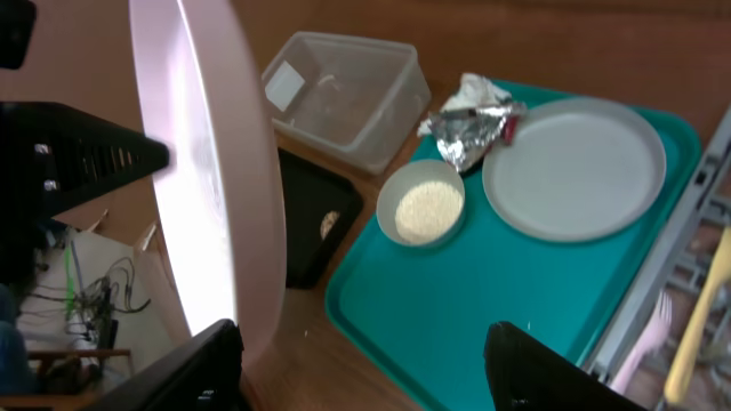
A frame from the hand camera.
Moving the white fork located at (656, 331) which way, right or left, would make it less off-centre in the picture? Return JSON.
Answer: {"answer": "left"}
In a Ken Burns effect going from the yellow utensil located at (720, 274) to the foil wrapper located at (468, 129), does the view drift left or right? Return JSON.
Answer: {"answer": "left"}
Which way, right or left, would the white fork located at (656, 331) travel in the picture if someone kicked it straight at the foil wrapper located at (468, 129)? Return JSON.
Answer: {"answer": "left"}
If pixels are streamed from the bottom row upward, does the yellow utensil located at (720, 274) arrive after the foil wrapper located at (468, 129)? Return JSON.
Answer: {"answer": "no"}
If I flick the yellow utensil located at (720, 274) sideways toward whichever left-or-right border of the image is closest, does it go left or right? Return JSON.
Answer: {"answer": "right"}
